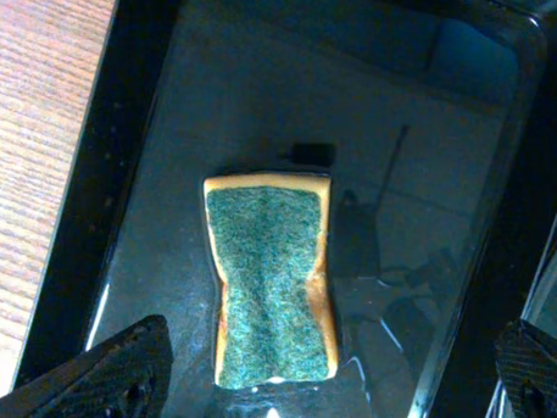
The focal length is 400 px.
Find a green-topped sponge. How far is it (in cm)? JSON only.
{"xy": [272, 278], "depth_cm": 16.6}
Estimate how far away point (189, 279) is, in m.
0.190
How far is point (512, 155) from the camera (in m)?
0.197
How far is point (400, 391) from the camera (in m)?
0.205
